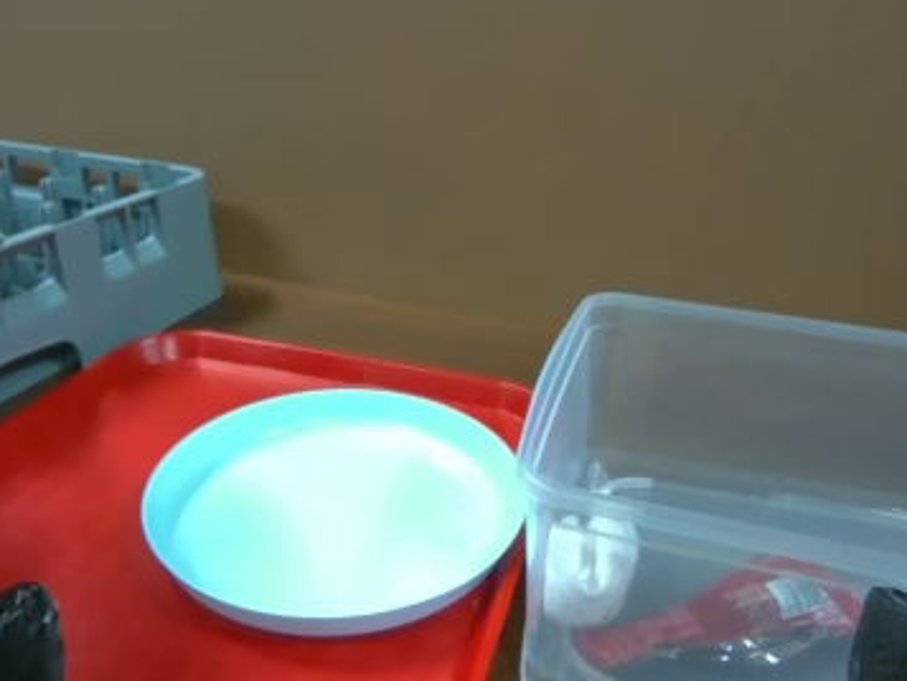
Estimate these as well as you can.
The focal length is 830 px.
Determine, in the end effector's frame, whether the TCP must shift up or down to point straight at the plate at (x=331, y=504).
Down
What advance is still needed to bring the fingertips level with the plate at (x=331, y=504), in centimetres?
Approximately 26.8 cm
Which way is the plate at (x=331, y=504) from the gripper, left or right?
Left
